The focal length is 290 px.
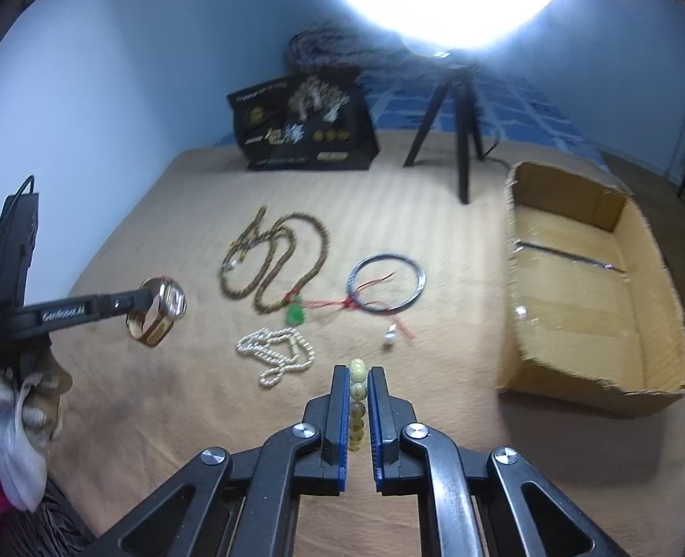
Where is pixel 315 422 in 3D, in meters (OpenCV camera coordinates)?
(-0.009, 0.045, 0.083)

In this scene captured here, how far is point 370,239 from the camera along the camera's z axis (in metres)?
0.32

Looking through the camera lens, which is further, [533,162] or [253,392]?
[533,162]

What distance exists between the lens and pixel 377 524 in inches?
5.60

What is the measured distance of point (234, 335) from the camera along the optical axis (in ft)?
0.87

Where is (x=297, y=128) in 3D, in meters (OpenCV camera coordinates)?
(-0.073, -0.241, 0.422)

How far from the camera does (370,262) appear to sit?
0.971 feet

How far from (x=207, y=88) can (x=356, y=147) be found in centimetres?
60.2

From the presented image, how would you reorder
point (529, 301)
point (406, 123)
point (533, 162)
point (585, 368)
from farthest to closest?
point (406, 123) → point (533, 162) → point (529, 301) → point (585, 368)

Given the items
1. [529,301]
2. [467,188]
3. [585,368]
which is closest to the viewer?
[585,368]

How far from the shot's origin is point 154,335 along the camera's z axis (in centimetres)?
19.3

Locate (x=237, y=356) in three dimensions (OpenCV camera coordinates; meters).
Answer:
(-0.097, 0.070, 0.249)

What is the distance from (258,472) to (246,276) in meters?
0.28

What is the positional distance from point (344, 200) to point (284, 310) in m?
0.18

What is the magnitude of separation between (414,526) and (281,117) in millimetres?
533

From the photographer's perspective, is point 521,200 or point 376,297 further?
point 521,200

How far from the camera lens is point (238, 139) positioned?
45.2cm

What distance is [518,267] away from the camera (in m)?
0.25

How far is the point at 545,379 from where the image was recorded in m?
0.14

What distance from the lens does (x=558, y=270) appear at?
0.24 m

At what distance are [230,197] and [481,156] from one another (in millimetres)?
414

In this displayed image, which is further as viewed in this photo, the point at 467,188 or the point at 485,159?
the point at 485,159

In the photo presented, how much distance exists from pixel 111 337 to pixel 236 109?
1.334 ft
